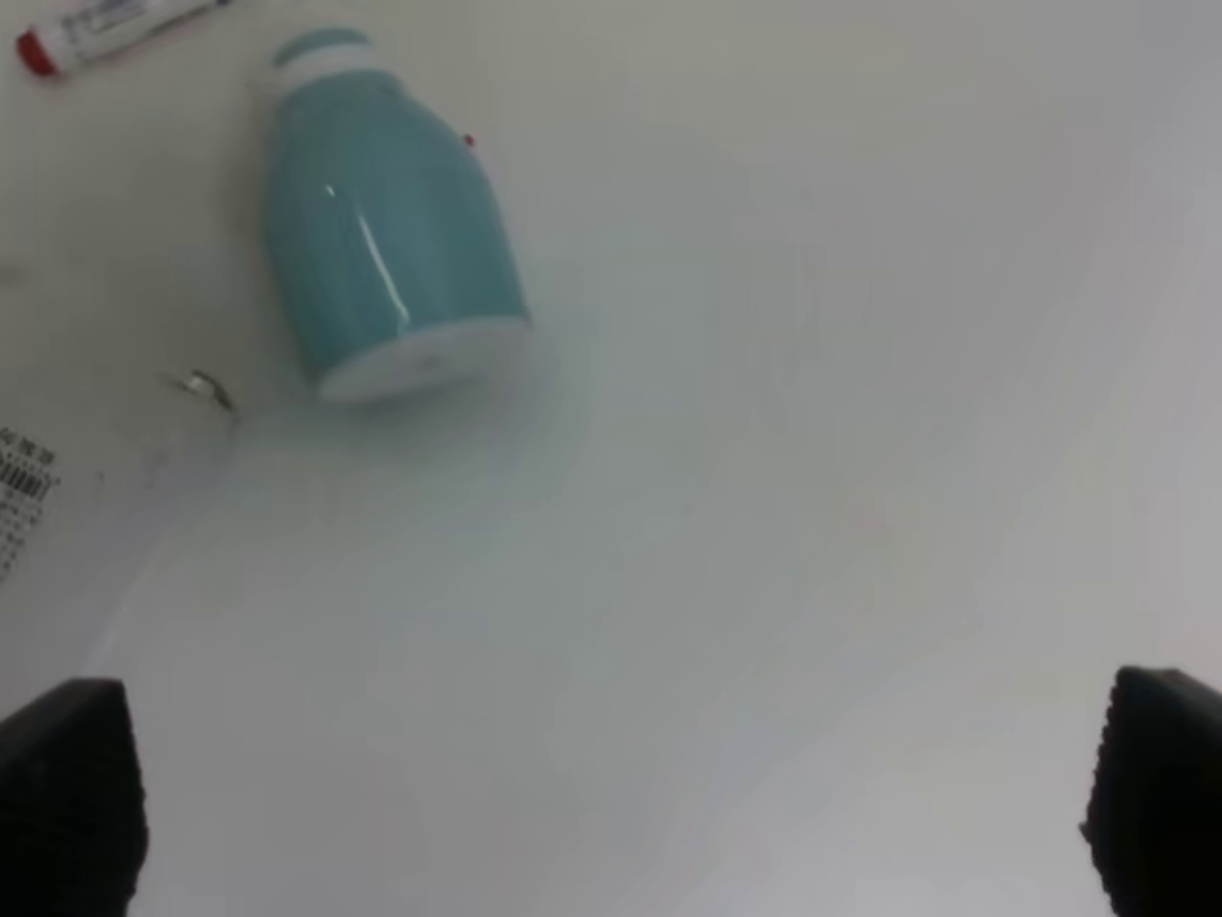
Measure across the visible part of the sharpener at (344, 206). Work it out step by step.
Actual span ~ 5.9 cm
Opposite edges: (262, 231), (480, 166)
Span in pixels = sqrt((480 - 262)**2 + (231 - 166)**2) = 227 px
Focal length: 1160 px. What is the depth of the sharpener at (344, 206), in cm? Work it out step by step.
Distance = focal length * actual span / span in pixels = 1160 * 5.9 / 227 = 30.1 cm
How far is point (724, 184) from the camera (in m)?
0.39
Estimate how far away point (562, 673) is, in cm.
35.9
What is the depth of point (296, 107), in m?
0.30
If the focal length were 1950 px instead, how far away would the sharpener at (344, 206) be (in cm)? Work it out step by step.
Distance = focal length * actual span / span in pixels = 1950 * 5.9 / 227 = 50.7 cm
